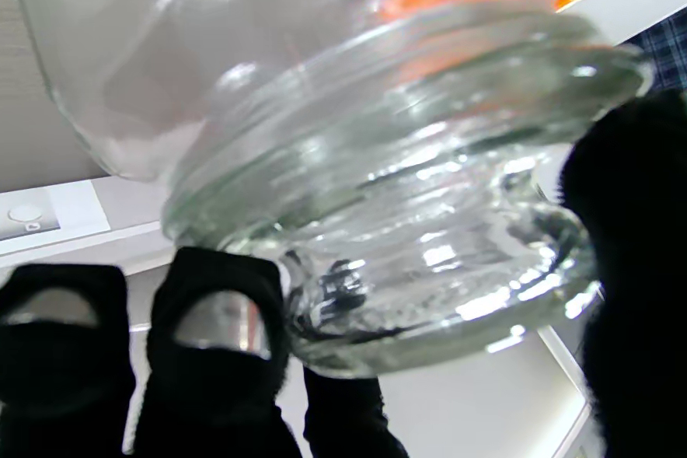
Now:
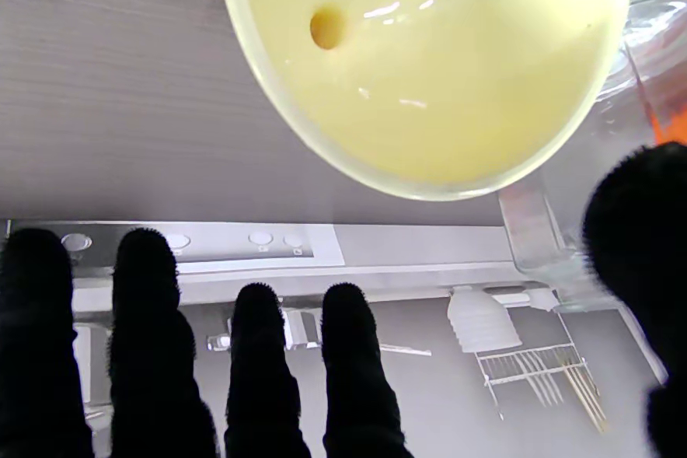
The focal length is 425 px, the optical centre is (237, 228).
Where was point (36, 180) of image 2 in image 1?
out of view
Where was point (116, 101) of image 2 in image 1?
out of view
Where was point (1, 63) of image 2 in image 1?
out of view
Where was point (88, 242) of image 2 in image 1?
out of view
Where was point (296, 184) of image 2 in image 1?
out of view
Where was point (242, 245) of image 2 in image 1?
out of view
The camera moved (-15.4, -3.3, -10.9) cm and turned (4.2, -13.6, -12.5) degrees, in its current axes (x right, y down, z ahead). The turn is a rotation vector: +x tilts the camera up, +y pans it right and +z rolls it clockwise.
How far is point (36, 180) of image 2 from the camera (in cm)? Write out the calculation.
Match in image 1: out of view, so can't triangulate
Depth by eye ≈ 33.5 cm
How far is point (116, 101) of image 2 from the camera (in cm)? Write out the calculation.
Match in image 1: out of view, so can't triangulate
Depth by eye ≈ 24.3 cm
